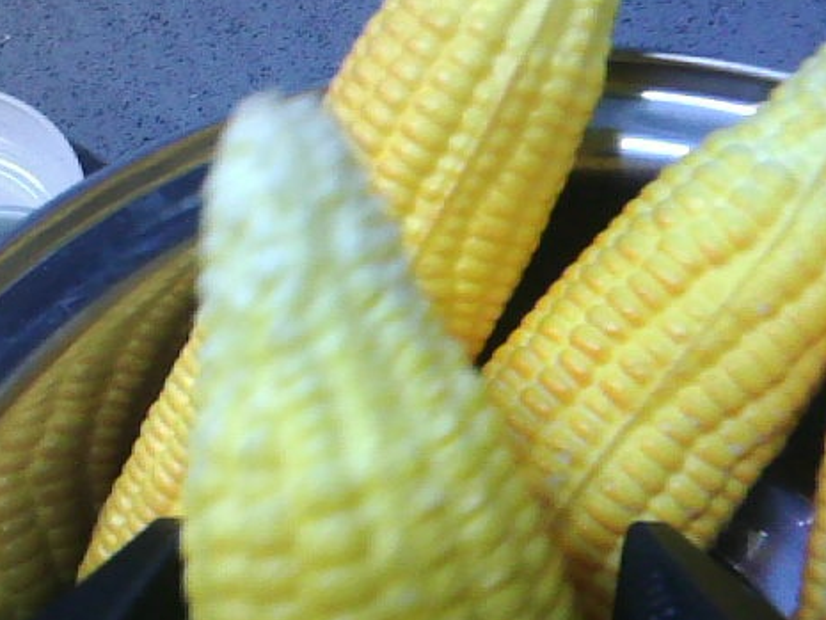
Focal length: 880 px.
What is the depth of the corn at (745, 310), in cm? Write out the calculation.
True size ≈ 3.6 cm
Edges: (628, 208), (822, 377)
Apparent size = √((822 − 628)² + (377 − 208)²) = 257 px
Distance = focal length × true size ÷ apparent size = 880 × 3.6 ÷ 257 = 12.3 cm
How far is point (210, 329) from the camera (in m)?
0.088
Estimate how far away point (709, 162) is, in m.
0.125
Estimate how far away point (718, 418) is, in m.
0.120
